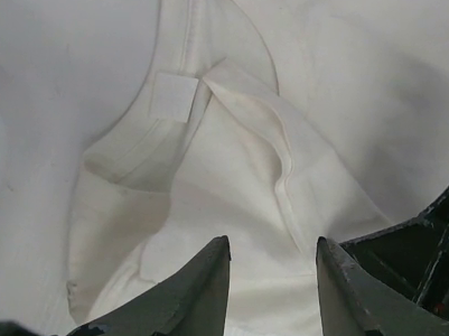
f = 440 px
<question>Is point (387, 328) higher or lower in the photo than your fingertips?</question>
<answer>lower</answer>
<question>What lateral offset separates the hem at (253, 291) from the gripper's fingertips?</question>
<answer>left: 0.015 meters</answer>
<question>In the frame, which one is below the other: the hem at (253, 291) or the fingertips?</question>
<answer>the hem at (253, 291)</answer>
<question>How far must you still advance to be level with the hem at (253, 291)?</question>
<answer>around 0.064 meters</answer>
